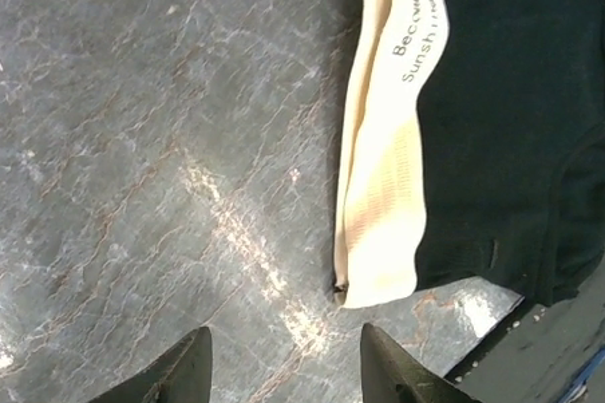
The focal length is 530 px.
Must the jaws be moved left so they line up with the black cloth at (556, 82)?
no
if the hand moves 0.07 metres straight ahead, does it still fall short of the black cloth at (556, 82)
yes
